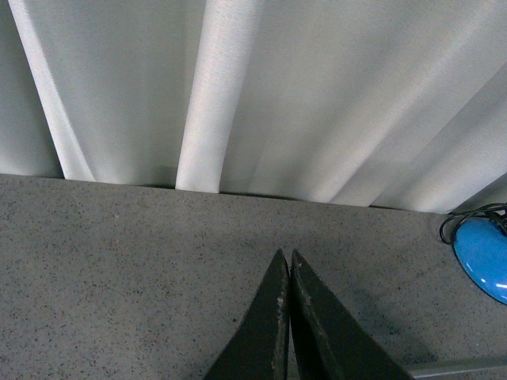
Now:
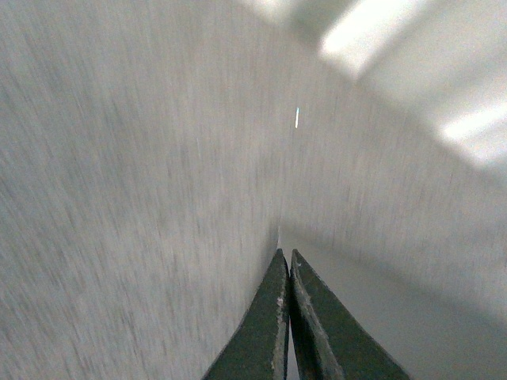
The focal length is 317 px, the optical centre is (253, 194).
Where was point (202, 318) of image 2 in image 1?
out of view
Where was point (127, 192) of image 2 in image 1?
out of view
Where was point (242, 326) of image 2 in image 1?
on the gripper
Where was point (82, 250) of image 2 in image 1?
out of view
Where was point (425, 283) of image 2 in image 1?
hidden
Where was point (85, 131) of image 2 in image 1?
out of view
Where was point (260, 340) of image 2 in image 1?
on the gripper
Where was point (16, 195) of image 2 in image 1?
out of view
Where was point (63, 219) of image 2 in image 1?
out of view
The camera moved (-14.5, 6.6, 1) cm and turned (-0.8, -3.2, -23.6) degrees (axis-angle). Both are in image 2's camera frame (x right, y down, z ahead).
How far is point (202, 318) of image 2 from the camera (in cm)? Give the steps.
In image 1: out of view, so can't triangulate
Estimated depth: about 22.5 cm
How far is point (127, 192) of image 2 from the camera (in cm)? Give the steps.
In image 1: out of view, so can't triangulate
Estimated depth: about 24.3 cm
